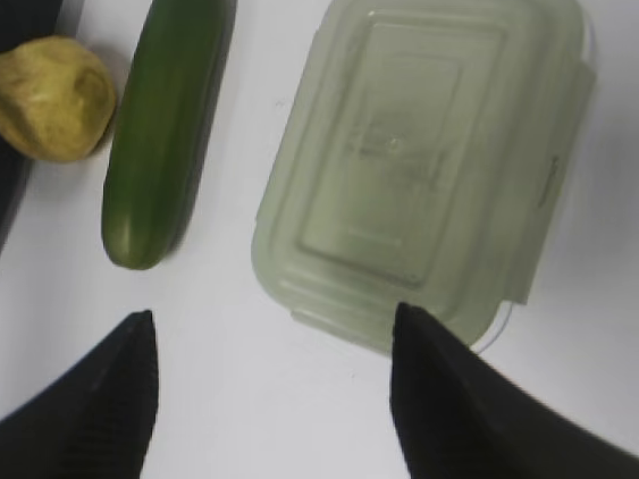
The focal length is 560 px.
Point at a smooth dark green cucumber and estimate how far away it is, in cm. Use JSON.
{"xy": [164, 119], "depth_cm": 28.8}
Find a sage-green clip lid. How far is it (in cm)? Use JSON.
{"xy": [423, 161], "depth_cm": 20.0}
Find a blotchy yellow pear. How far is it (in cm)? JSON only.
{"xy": [32, 98], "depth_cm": 30.1}
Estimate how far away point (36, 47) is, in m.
0.306
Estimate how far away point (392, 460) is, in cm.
25.0
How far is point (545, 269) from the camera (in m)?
0.233
